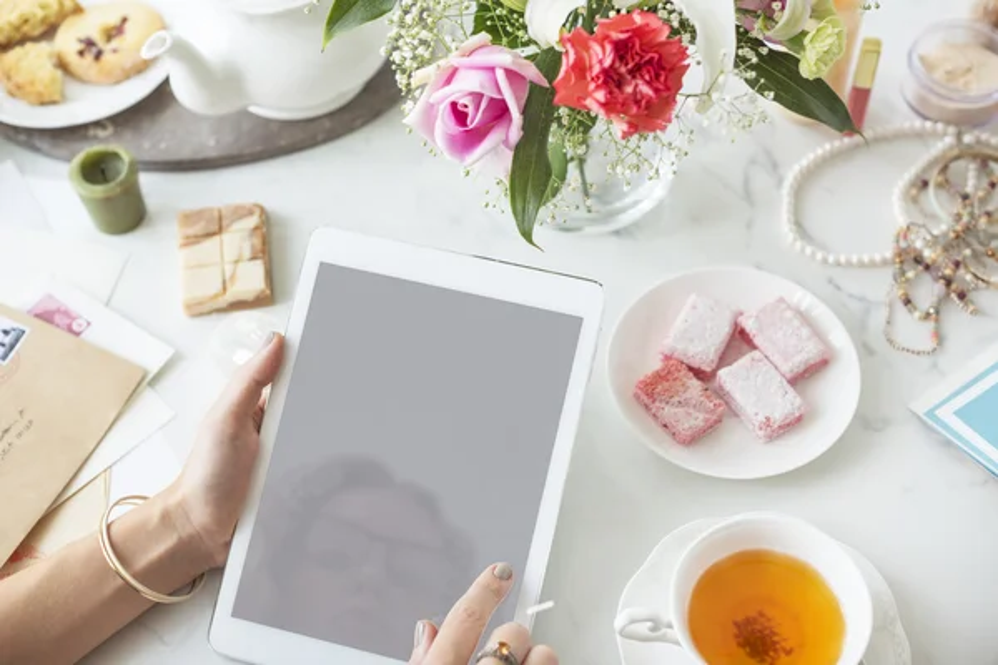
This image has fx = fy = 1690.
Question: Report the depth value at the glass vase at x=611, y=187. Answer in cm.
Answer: I'd say 87.6 cm.

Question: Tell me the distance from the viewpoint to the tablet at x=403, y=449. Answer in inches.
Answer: Its depth is about 30.6 in.

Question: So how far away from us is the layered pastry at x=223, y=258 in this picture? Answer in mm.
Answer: Around 877 mm.

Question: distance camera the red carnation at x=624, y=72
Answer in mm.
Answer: About 666 mm from the camera.

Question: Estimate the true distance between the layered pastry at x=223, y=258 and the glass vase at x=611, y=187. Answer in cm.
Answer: Around 20.4 cm, point to point.

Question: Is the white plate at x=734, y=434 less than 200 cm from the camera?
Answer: yes

